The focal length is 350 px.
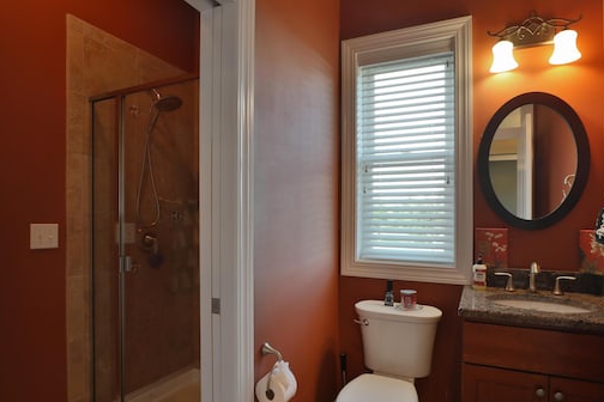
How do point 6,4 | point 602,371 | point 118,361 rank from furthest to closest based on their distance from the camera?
1. point 118,361
2. point 6,4
3. point 602,371

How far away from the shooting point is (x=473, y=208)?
1.94 meters

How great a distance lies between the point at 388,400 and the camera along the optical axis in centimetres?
156

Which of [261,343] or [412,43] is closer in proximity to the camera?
[261,343]

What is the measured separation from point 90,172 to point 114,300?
0.78m

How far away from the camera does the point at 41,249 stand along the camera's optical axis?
1.83m

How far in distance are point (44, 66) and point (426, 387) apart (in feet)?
8.97

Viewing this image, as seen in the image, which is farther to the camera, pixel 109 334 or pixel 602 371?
pixel 109 334

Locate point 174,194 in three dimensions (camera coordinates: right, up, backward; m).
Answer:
(-0.79, 0.04, -2.21)

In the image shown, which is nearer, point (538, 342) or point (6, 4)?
point (538, 342)

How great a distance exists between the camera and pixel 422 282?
2028 millimetres

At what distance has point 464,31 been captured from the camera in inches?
77.9

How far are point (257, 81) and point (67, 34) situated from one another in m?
1.24

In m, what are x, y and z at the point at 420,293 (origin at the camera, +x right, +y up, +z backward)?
(0.72, -0.56, -2.03)

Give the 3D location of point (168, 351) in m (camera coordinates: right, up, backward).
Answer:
(-0.85, -0.97, -2.23)

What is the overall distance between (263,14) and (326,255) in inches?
50.8

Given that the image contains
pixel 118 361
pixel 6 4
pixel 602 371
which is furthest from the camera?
pixel 118 361

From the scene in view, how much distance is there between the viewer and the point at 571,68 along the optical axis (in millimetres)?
1780

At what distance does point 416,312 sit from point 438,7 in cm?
180

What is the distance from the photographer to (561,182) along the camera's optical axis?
70.0 inches

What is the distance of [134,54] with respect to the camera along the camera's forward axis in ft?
7.67

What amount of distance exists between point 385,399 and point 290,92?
155cm

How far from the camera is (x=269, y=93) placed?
5.11 ft
